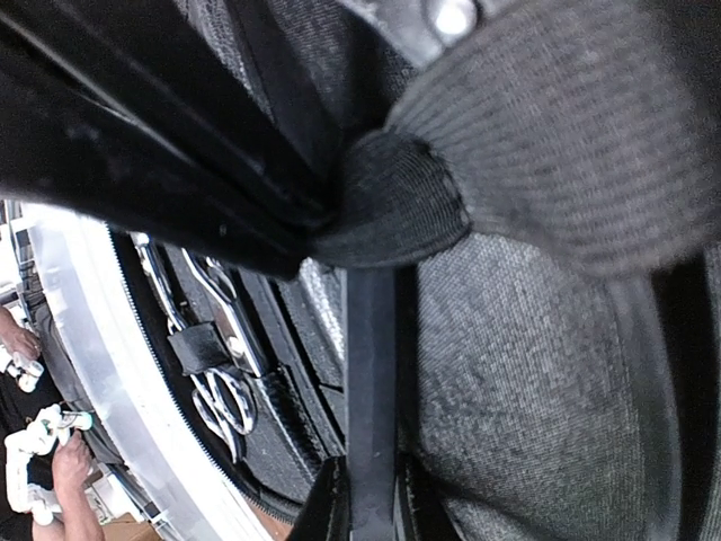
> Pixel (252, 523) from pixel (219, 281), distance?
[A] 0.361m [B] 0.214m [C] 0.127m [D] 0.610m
[B] 0.214m
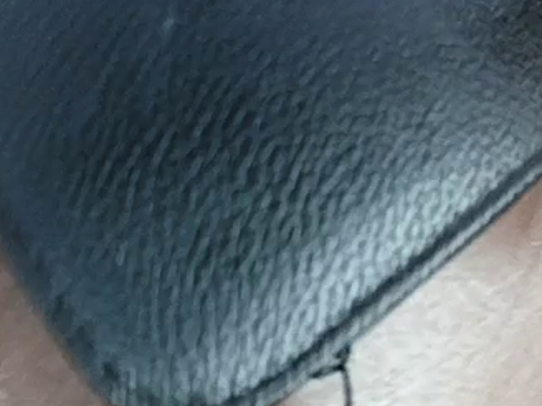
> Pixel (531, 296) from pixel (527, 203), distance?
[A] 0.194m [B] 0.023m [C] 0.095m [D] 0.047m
[B] 0.023m
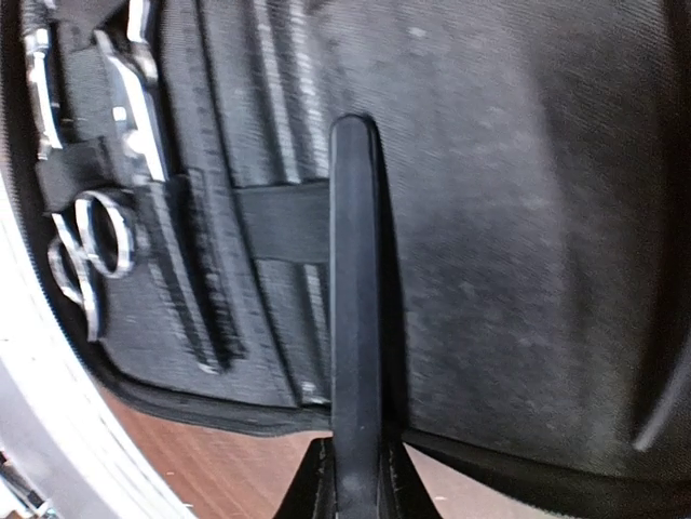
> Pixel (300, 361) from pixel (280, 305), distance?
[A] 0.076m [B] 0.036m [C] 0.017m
[C] 0.017m
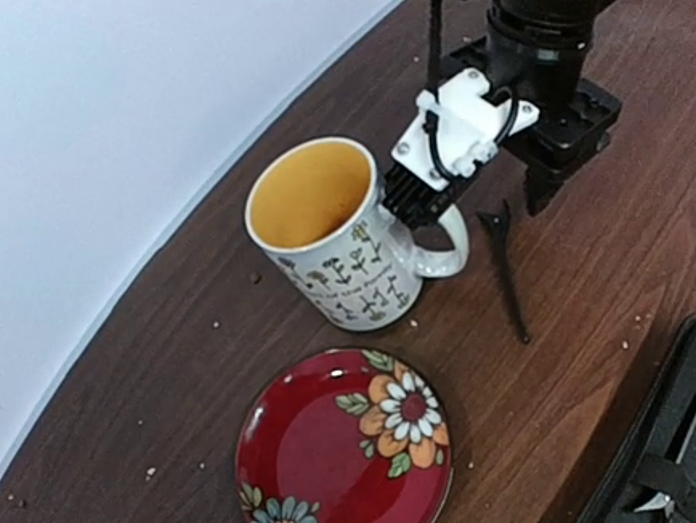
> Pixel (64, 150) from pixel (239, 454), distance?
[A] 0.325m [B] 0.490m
[A] 0.325m
